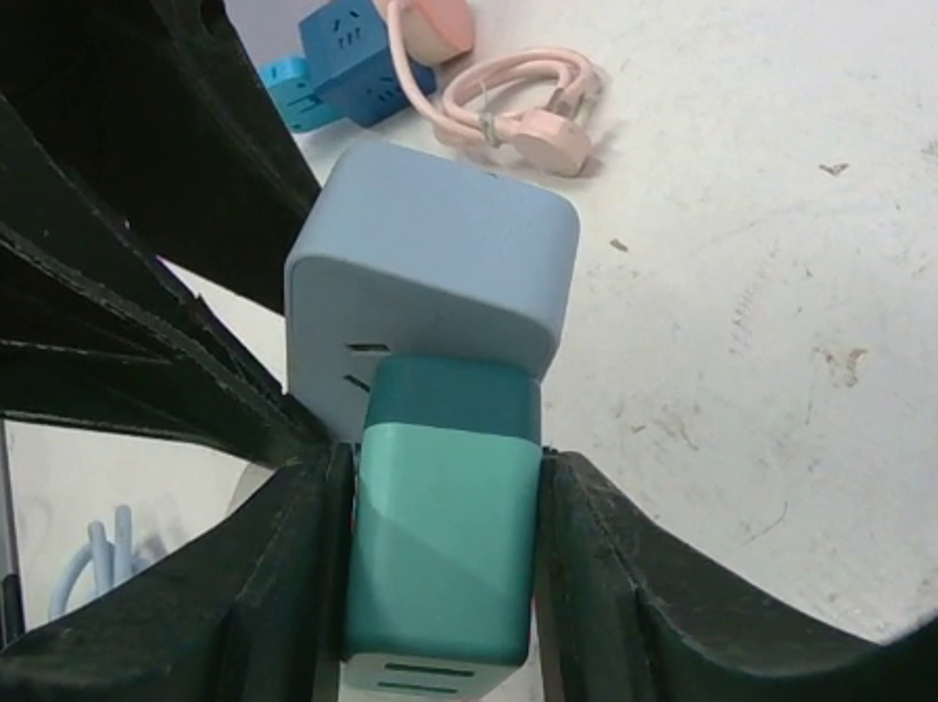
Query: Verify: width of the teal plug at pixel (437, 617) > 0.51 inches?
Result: yes
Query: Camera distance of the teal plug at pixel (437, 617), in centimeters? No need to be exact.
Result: About 12 centimeters.
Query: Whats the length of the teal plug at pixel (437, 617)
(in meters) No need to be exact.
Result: About 0.05 meters, I think.
